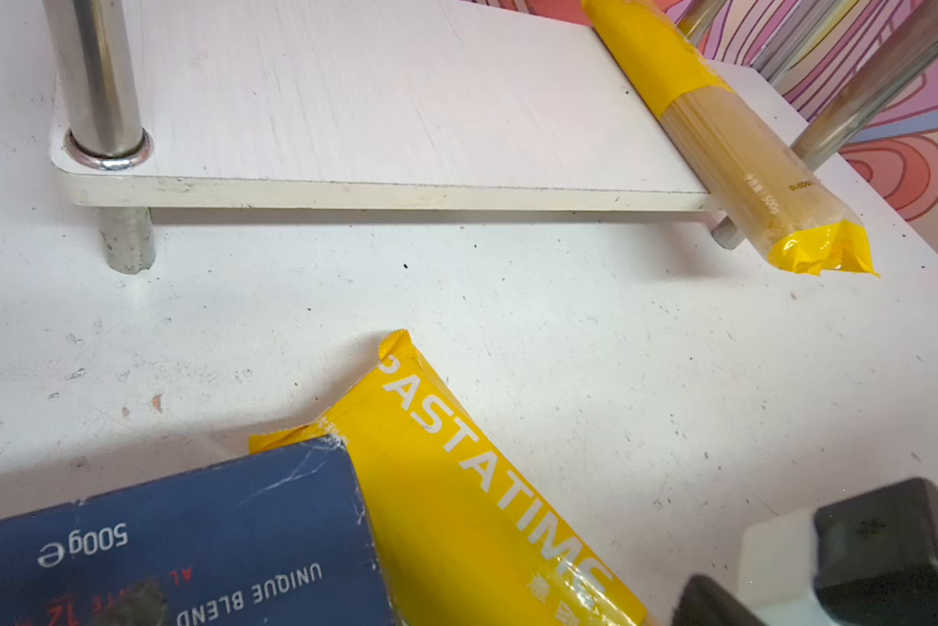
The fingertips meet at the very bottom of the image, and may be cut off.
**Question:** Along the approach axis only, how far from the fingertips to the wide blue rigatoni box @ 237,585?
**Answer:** That'd be 2.8 centimeters.

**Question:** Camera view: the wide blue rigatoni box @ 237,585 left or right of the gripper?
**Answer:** It's left for the wide blue rigatoni box @ 237,585.

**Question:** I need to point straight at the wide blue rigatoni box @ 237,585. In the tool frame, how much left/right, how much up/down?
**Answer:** To line the gripper up with the wide blue rigatoni box @ 237,585 in its own frame, it should move 4.6 centimeters to the left and 2.7 centimeters down.

